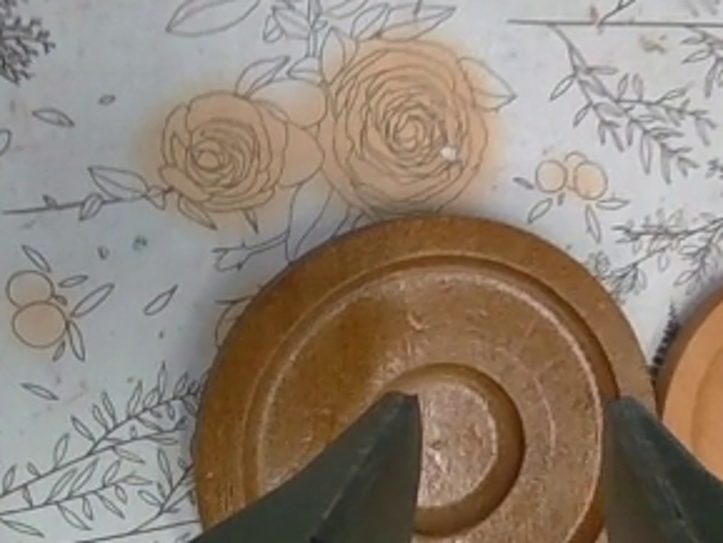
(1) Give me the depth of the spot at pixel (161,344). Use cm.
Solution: approx. 22.0 centimetres
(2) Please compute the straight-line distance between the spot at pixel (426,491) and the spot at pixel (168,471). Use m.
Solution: approx. 0.057 metres
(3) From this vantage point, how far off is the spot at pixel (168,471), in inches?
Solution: approx. 8.7 inches
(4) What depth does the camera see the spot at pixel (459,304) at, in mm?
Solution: approx. 222 millimetres
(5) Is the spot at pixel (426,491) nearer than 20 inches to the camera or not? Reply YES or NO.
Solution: YES
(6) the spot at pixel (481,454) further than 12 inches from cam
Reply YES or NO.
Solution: NO
